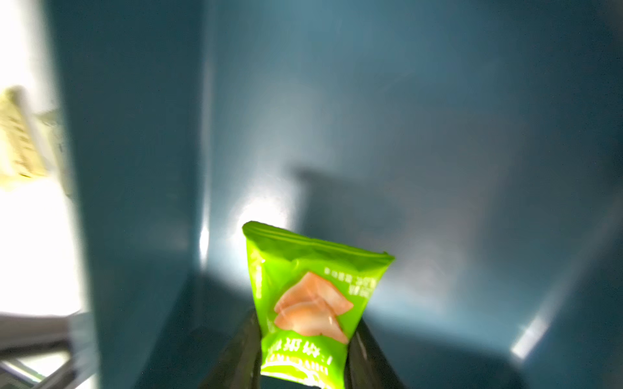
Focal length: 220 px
Can you tell if the spot at column 317, row 119 is closer to the camera than the green cookie packet located at column 313, row 286? Return a boolean. False
Is the distance from the camera to the spot at column 355, row 361 smaller than the distance from the camera to the spot at column 272, row 149? Return a boolean. True
Which has more distance from the camera: the spot at column 268, row 251 or the spot at column 437, row 127? spot at column 437, row 127
Does the camera see the spot at column 425, row 42 at a greater distance than the spot at column 314, row 316? Return a boolean. True
The green cookie packet located at column 313, row 286 from the spot at column 314, row 316, distance (centimetres)? Digits only. 1.0
Calculate the distance from the spot at column 272, row 149 to the spot at column 317, row 119. Answer in centimetres. Digits only. 2.7
